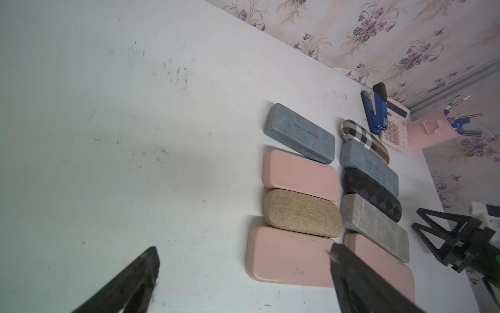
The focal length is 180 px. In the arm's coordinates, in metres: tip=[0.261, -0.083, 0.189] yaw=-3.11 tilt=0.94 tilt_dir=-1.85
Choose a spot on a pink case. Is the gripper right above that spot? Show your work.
Pink case: pixel (292, 173)
Going straight down, the gripper lands at: (199, 242)
Gap right in the image ≈ 0.155 m
Gap up in the image ≈ 0.107 m
Image right, in the arm's axes = (cos(yaw), sin(yaw)) = (cos(-3.11), sin(-3.11)) = (-1.000, -0.032)
Image up, in the arm's axes = (-sin(yaw), cos(yaw)) = (0.032, -1.000)
Move = gap right * image right + gap up * image up = 0.155 * (-1.000, -0.032) + 0.107 * (0.032, -1.000) = (-0.152, -0.112) m
New position = tip + move = (0.261, -0.083) + (-0.152, -0.112) = (0.109, -0.195) m
Distance to move = sqrt((-0.152)^2 + (-0.112)^2) = 0.189 m
Lined up (within 0.02 m)? 0.189 >= 0.02, so no
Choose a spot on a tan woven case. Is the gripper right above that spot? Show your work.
Tan woven case: pixel (294, 211)
Going straight down, the gripper lands at: (199, 242)
Gap right in the image ≈ 0.149 m
Gap up in the image ≈ 0.042 m
Image right, in the arm's axes = (cos(yaw), sin(yaw)) = (cos(-3.11), sin(-3.11)) = (-1.000, -0.032)
Image up, in the arm's axes = (-sin(yaw), cos(yaw)) = (0.032, -1.000)
Move = gap right * image right + gap up * image up = 0.149 * (-1.000, -0.032) + 0.042 * (0.032, -1.000) = (-0.148, -0.047) m
New position = tip + move = (0.261, -0.083) + (-0.148, -0.047) = (0.113, -0.130) m
Distance to move = sqrt((-0.148)^2 + (-0.047)^2) = 0.155 m
Lined up (within 0.02 m)? 0.155 >= 0.02, so no
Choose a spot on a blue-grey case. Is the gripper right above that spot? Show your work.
Blue-grey case: pixel (289, 128)
Going straight down, the gripper lands at: (199, 242)
Gap right in the image ≈ 0.155 m
Gap up in the image ≈ 0.194 m
Image right, in the arm's axes = (cos(yaw), sin(yaw)) = (cos(-3.11), sin(-3.11)) = (-1.000, -0.032)
Image up, in the arm's axes = (-sin(yaw), cos(yaw)) = (0.032, -1.000)
Move = gap right * image right + gap up * image up = 0.155 * (-1.000, -0.032) + 0.194 * (0.032, -1.000) = (-0.149, -0.199) m
New position = tip + move = (0.261, -0.083) + (-0.149, -0.199) = (0.112, -0.282) m
Distance to move = sqrt((-0.149)^2 + (-0.199)^2) = 0.249 m
Lined up (within 0.02 m)? 0.249 >= 0.02, so no
